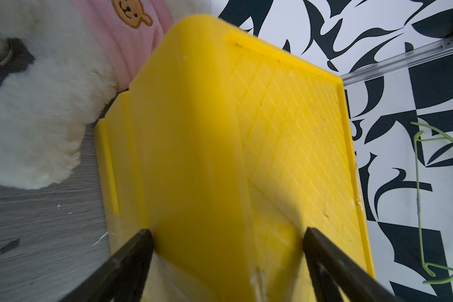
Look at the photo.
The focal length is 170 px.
Prompt: Side offset from my fingertips to the white plush toy? No need to be exact. Use a full sentence.
Response: The lateral move that lines the hand up with the white plush toy is 12 centimetres to the left.

